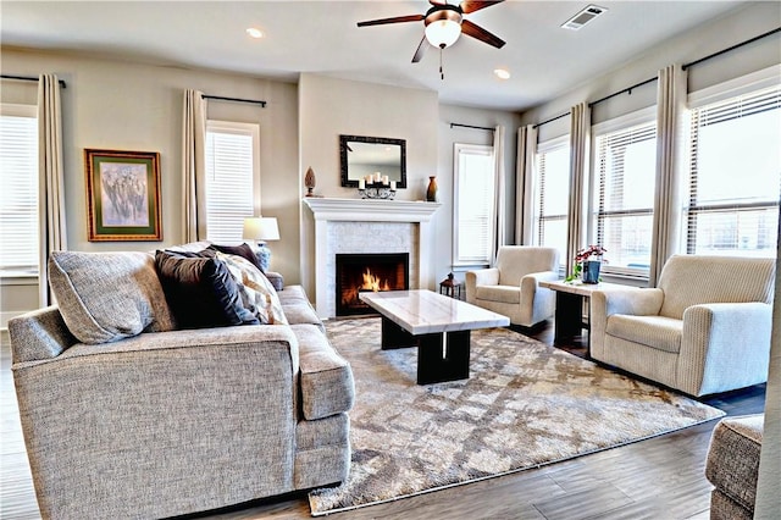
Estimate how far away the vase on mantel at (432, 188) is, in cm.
511.3
